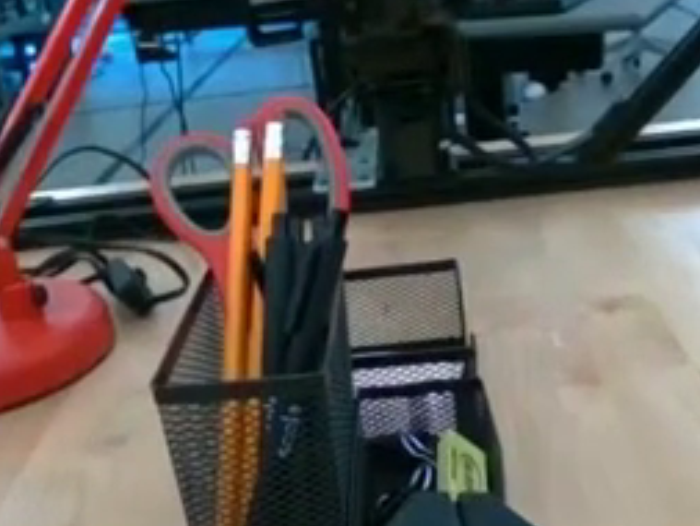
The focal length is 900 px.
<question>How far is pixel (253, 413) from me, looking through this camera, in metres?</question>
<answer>0.264 metres</answer>
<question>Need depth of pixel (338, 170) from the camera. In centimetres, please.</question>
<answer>35.6 centimetres</answer>
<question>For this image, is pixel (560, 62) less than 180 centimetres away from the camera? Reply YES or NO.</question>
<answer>YES</answer>
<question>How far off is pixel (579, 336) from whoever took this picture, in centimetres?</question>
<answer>48.0 centimetres</answer>
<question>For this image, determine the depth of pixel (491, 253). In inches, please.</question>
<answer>24.0 inches</answer>
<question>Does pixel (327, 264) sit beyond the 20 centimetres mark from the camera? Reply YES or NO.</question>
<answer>YES</answer>
